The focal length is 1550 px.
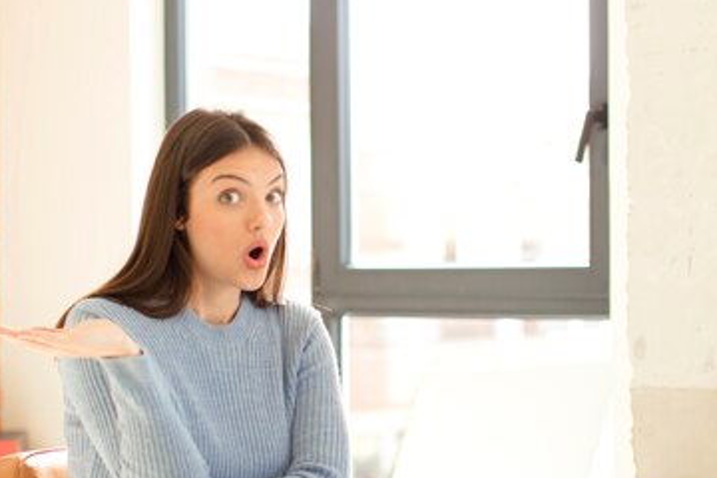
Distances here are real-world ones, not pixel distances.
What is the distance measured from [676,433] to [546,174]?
39.0 inches

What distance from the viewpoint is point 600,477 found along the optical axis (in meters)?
3.39

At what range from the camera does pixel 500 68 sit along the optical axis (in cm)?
352

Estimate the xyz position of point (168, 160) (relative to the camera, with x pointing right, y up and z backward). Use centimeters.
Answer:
(-32, 13, -258)

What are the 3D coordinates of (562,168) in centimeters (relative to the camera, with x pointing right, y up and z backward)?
(44, 15, -334)

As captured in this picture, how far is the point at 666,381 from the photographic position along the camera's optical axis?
254 cm

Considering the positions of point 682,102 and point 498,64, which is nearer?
point 682,102

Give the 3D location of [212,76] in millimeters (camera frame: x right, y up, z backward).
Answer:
(-380, 420, -4032)

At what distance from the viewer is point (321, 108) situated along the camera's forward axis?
3.68 meters

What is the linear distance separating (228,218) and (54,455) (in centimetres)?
49

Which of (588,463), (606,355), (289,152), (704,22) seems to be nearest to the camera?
(588,463)

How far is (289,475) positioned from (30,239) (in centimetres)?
192

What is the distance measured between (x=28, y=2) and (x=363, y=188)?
1098mm

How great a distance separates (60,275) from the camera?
4041mm

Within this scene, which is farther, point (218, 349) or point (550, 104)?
point (550, 104)

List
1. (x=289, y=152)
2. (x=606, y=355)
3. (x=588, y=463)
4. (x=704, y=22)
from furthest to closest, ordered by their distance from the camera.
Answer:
(x=289, y=152), (x=606, y=355), (x=704, y=22), (x=588, y=463)

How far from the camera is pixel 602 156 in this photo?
3190mm

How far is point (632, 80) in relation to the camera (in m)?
2.57

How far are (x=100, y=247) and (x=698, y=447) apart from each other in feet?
6.32

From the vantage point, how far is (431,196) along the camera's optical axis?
11.9 feet

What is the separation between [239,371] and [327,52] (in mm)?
1325

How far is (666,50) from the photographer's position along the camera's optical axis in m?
2.53

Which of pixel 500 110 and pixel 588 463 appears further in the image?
pixel 500 110
